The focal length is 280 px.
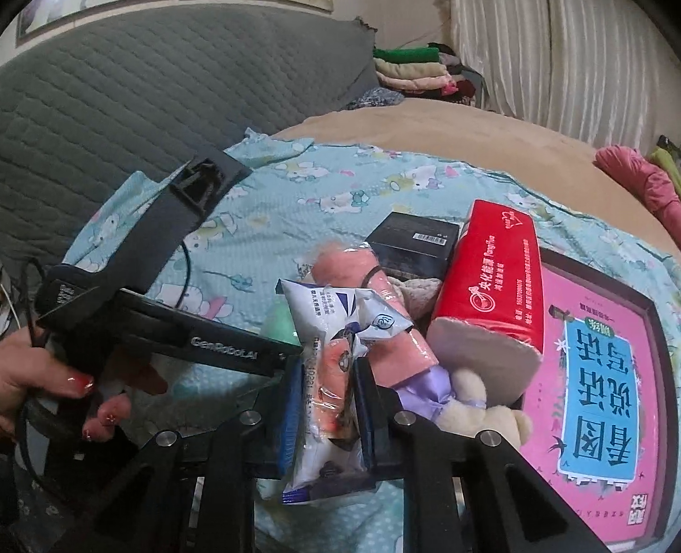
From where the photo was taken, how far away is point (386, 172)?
0.51 metres

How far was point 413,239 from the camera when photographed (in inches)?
9.40

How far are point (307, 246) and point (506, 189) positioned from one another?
1.316 ft

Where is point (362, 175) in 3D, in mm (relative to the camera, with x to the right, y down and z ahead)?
(42, -190, 502)

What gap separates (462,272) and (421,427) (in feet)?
0.40

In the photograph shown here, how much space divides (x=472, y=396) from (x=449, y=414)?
0.02 m

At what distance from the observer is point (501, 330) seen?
5.11 inches

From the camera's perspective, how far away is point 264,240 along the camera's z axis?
35.4 cm

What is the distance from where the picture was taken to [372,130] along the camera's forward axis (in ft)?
2.47

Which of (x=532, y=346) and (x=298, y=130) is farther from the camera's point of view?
(x=298, y=130)

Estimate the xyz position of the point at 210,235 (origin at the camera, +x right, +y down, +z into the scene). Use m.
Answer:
(-0.188, -0.062, 0.373)

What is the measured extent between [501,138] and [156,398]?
1098mm

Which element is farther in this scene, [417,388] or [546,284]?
[546,284]

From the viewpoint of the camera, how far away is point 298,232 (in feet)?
1.20

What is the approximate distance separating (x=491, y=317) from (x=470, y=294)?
0.02m

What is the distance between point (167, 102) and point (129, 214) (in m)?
0.33

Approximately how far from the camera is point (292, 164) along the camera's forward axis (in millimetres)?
567

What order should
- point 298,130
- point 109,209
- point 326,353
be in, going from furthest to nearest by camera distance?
point 298,130 → point 109,209 → point 326,353

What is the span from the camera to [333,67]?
107.2 centimetres

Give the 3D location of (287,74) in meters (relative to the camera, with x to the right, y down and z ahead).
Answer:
(-0.192, -0.771, 0.846)

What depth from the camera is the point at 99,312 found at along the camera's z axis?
8.1 cm

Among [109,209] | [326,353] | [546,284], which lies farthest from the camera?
[109,209]

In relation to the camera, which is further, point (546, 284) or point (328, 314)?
point (546, 284)
